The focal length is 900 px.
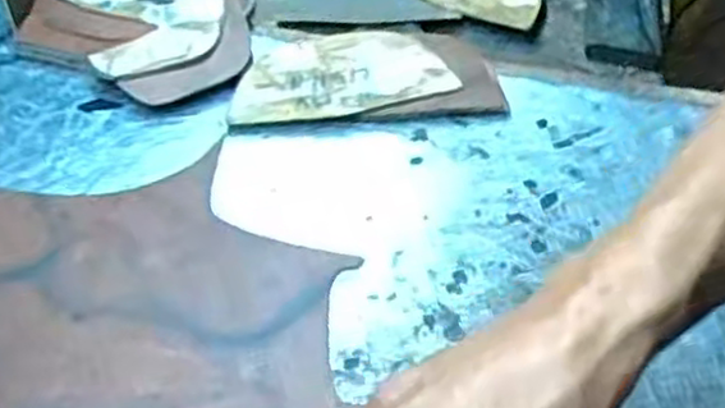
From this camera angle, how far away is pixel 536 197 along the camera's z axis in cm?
51.9

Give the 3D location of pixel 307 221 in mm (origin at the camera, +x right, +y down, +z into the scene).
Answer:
(-31, 10, 514)

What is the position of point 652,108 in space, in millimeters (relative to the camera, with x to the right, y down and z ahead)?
(181, -60, 560)

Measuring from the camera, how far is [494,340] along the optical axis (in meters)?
0.33

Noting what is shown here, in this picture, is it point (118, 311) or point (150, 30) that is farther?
point (150, 30)

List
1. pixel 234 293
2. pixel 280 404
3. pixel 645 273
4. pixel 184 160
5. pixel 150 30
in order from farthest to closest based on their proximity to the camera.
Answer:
1. pixel 150 30
2. pixel 184 160
3. pixel 234 293
4. pixel 280 404
5. pixel 645 273

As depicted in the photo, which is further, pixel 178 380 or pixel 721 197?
pixel 178 380

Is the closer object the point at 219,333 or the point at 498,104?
the point at 219,333

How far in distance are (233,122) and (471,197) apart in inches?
6.21

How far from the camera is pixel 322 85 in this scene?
0.58m

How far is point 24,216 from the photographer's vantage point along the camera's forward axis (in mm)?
517

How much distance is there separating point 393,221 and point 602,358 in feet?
0.72

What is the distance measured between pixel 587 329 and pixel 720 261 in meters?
0.05

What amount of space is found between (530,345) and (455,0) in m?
0.41

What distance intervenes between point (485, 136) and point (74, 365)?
27.3 centimetres

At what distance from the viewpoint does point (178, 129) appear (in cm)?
56.9

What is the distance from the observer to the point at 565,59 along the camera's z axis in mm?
639

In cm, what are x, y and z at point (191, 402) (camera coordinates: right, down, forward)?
(-8.3, 9.6, 43.7)

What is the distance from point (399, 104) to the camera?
0.56 m

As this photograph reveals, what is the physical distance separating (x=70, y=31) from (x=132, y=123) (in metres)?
0.10

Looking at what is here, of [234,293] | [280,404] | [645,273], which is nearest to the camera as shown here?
[645,273]

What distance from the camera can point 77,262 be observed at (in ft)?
1.63

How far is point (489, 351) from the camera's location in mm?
326
